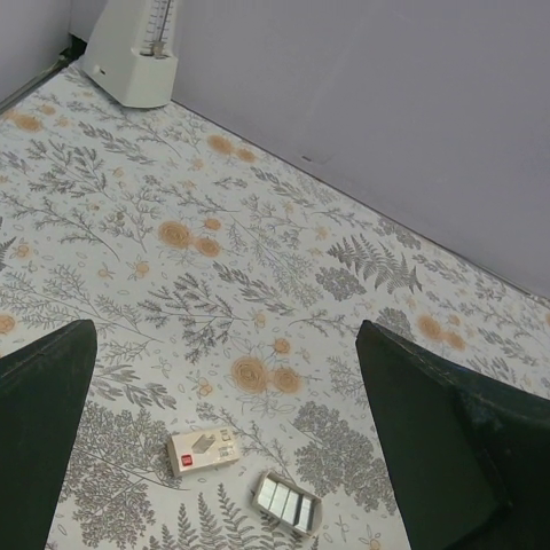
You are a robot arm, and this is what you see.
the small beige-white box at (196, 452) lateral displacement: Left by 28 mm.
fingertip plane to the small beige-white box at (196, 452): 44 mm.
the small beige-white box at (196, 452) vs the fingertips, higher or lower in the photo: Lower.
